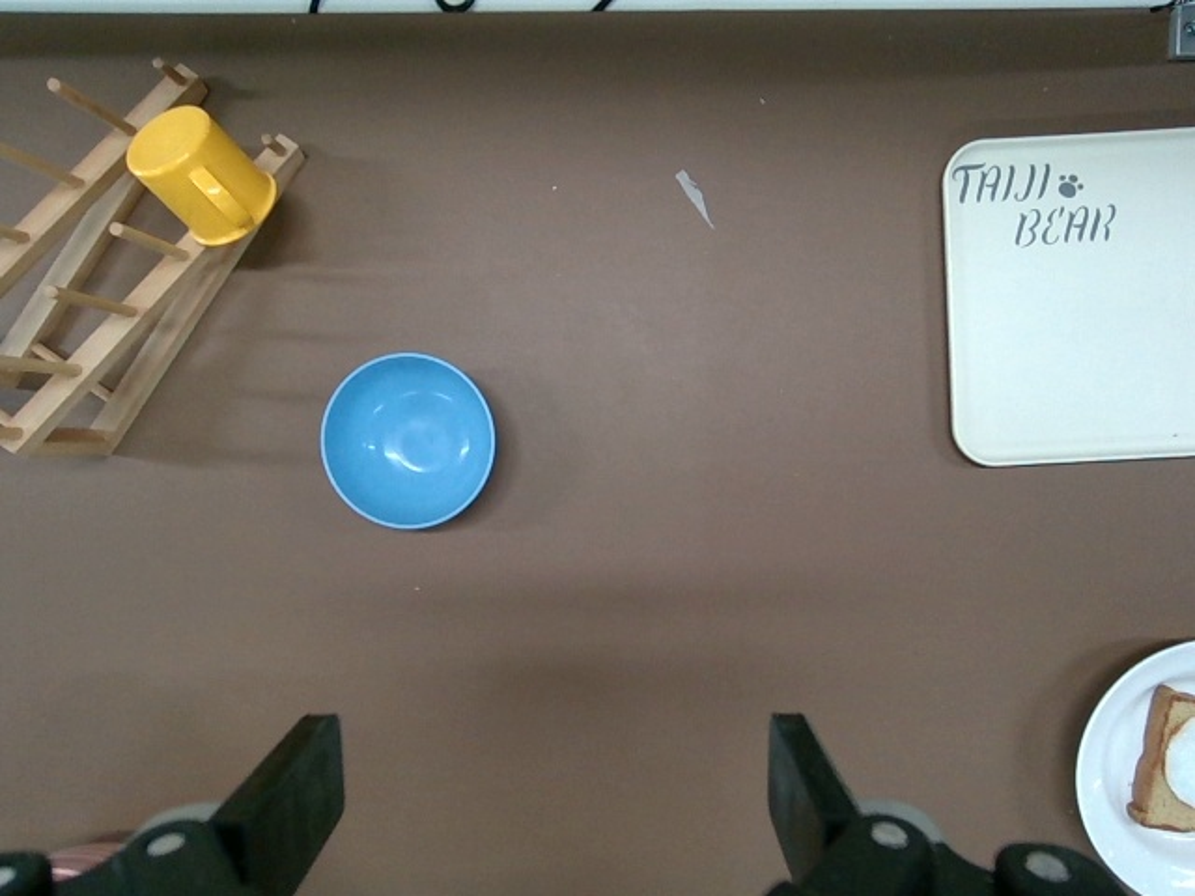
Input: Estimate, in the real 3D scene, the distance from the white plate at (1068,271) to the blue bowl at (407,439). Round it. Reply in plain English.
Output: Taking depth into account, the white plate at (1068,271) and the blue bowl at (407,439) are 0.55 m apart.
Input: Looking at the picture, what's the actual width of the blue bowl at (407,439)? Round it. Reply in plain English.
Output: The blue bowl at (407,439) measures 0.14 m across.
